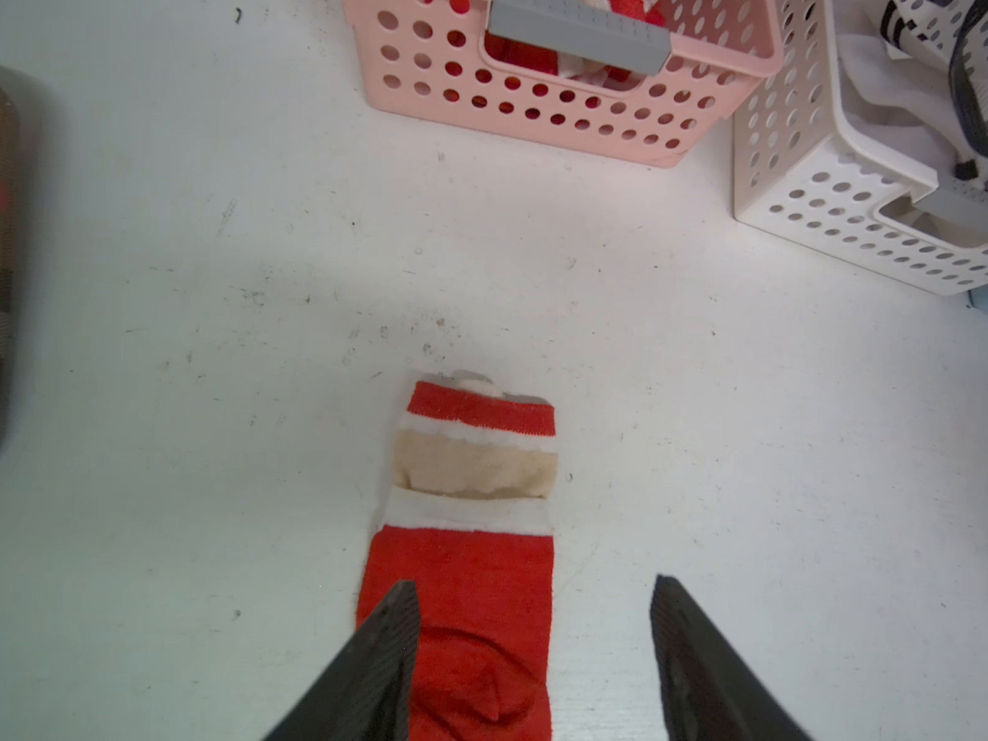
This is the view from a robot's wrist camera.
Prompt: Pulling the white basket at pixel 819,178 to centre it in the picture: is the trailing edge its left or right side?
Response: right

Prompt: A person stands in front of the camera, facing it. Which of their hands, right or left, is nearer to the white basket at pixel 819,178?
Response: left

